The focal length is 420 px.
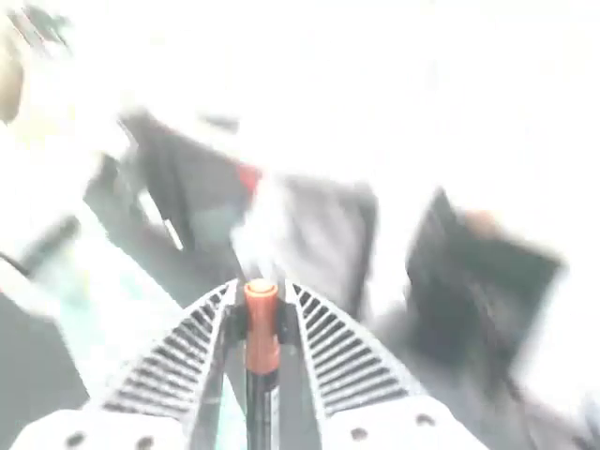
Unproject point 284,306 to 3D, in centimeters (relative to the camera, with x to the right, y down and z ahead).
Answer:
(-0.3, 2.4, 11.9)

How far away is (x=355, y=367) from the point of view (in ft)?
0.29

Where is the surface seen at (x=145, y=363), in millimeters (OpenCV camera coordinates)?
(-30, 29, 87)

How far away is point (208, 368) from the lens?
0.09 meters

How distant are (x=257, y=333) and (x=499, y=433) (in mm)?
431

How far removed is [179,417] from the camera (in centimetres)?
7.6

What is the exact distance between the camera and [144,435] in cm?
7.1

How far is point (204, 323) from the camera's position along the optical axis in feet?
0.33

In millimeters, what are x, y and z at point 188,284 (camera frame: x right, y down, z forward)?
(-141, 87, 565)

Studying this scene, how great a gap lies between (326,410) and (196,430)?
24mm

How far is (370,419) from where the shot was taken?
0.07 metres

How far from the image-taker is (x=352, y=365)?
0.296 ft

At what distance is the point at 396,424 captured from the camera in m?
0.07

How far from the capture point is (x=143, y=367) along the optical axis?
0.09 m

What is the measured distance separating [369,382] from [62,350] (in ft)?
1.36
